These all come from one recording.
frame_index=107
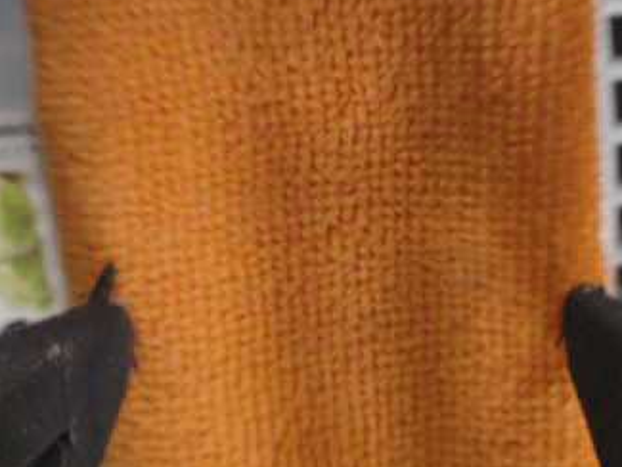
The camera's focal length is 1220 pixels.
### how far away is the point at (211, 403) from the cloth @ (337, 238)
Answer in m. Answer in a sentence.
The distance separating the cloth @ (337, 238) and the point at (211, 403) is roughly 0.029 m.

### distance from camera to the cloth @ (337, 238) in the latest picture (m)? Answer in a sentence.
The range from the camera to the cloth @ (337, 238) in the latest picture is 0.171 m.

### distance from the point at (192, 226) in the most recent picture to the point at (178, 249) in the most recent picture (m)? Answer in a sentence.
The vector from the point at (192, 226) in the most recent picture to the point at (178, 249) in the most recent picture has a length of 0.004 m.

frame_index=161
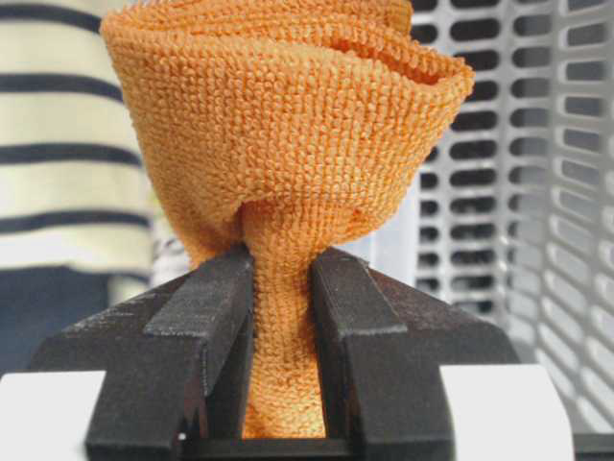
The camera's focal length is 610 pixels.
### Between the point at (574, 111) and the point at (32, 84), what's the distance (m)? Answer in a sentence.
The Euclidean distance from the point at (574, 111) to the point at (32, 84) measures 0.219 m.

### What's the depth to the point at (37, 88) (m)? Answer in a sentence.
Along the camera's viewing axis, the point at (37, 88) is 0.177 m out.

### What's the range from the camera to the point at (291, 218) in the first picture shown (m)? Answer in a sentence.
The point at (291, 218) in the first picture shown is at a depth of 0.172 m.

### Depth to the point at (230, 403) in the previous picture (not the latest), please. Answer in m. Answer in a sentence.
Along the camera's viewing axis, the point at (230, 403) in the previous picture (not the latest) is 0.161 m out.

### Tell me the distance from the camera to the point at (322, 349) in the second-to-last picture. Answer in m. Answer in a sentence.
The depth of the point at (322, 349) in the second-to-last picture is 0.170 m.

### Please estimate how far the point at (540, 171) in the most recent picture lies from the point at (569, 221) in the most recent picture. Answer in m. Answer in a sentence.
Going straight from the point at (540, 171) in the most recent picture to the point at (569, 221) in the most recent picture covers 0.032 m.

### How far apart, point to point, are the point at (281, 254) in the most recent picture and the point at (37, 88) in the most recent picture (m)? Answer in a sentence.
Going straight from the point at (281, 254) in the most recent picture to the point at (37, 88) in the most recent picture covers 0.096 m.

